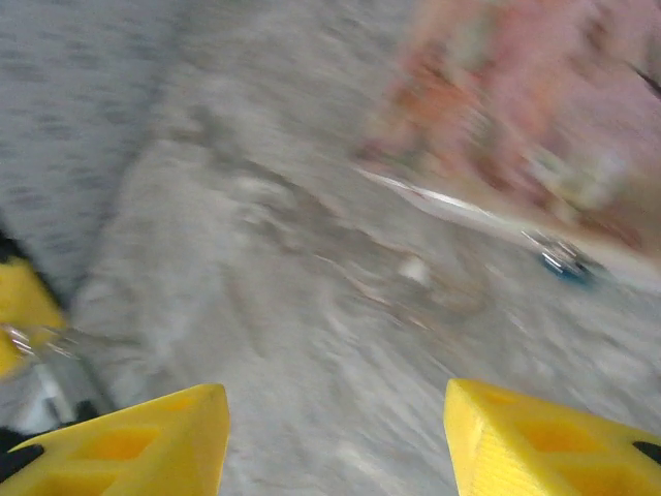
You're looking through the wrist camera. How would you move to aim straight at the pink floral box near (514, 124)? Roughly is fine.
right: 3 inches, up: 2 inches

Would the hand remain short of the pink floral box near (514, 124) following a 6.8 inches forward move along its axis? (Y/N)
N

